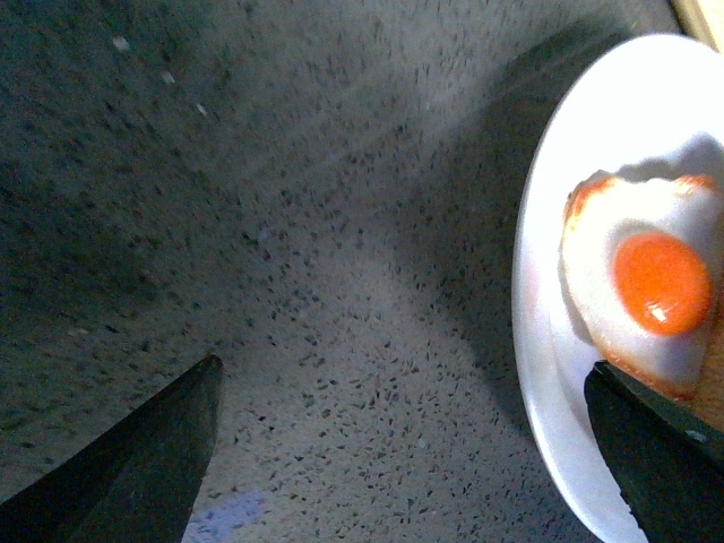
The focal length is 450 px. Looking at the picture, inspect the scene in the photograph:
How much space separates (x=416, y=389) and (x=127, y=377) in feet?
0.279

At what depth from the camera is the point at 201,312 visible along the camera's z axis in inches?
4.49

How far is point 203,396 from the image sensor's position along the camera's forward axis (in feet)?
0.295

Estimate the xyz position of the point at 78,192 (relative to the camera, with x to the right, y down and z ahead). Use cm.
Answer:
(-6.4, -1.9, 10.1)

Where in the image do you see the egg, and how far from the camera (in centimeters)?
(656, 284), 17.1 centimeters

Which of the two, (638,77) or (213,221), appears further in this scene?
(638,77)

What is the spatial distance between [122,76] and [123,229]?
0.118 feet

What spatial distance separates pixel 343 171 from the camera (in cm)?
13.5

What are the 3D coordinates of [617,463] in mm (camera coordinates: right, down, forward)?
(51, 37, 89)

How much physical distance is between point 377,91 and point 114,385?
0.362 feet

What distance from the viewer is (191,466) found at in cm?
8.7

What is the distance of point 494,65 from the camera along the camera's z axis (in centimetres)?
16.6

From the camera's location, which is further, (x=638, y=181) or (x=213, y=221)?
(x=638, y=181)

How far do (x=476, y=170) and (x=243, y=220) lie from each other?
8.7cm

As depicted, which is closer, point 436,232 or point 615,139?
point 436,232

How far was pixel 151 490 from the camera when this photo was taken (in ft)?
0.241

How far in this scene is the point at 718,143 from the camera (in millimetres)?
206

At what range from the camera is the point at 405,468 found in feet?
0.472
